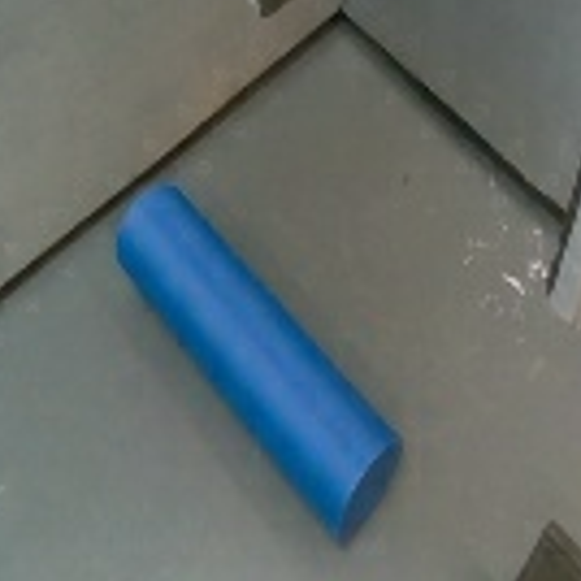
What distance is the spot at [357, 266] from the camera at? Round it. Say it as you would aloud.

Thirty-five centimetres

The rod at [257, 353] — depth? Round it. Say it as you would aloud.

Twenty-nine centimetres

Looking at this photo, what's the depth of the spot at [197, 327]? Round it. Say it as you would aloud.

Thirty centimetres

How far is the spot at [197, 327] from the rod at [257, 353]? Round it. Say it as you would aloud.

Three centimetres

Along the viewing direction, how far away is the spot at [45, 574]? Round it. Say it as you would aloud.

Thirty centimetres

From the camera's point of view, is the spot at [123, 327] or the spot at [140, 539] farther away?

The spot at [123, 327]

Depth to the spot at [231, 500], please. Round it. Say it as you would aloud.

Thirty centimetres

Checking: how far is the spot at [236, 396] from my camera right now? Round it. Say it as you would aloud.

Twenty-nine centimetres

